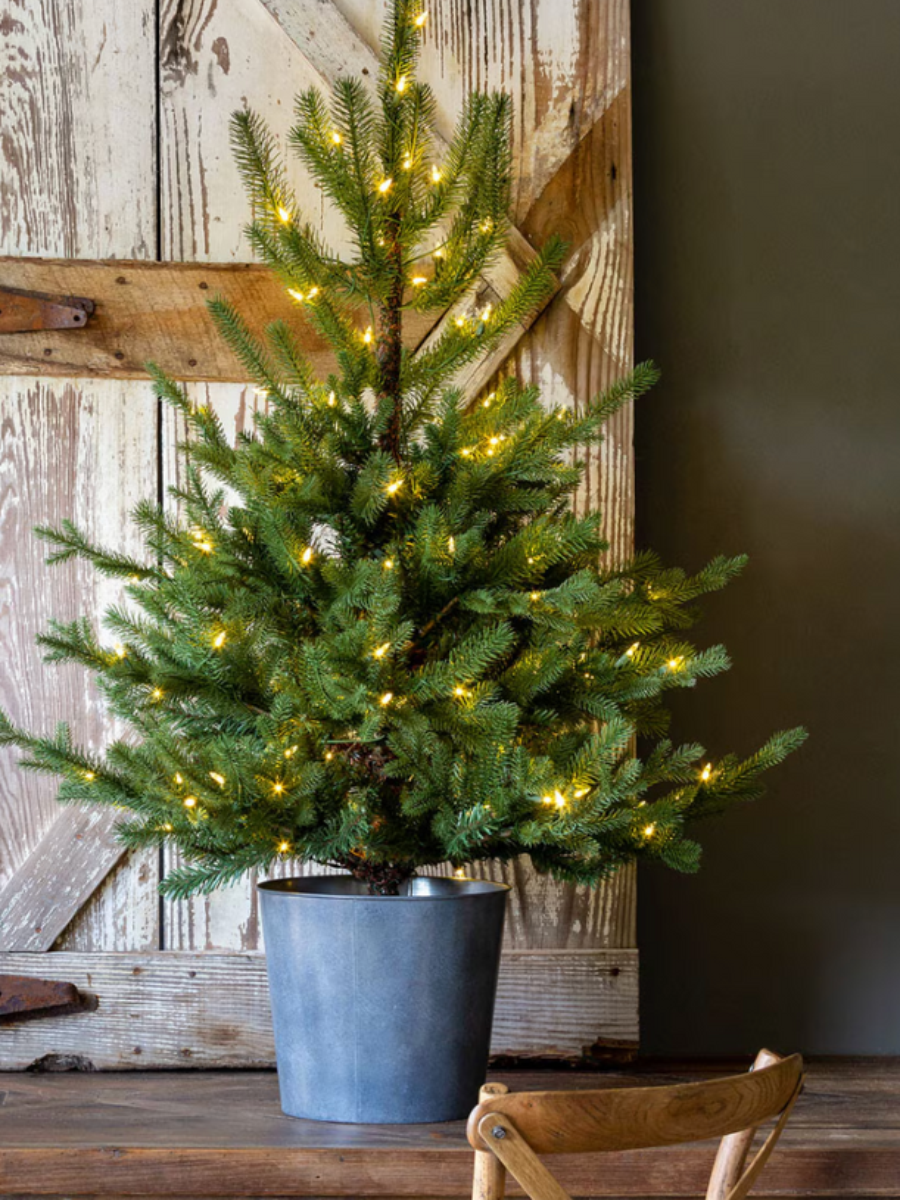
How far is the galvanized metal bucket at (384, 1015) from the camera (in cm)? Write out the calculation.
Opposite edges: (348, 874), (348, 1123)
Real span: about 26.8 cm
Span in the image = 1123 - 874 = 249 px
Focal length: about 3600 px
Distance = focal length * real span / span in the image = 3600 * 26.8 / 249 = 387.5 cm
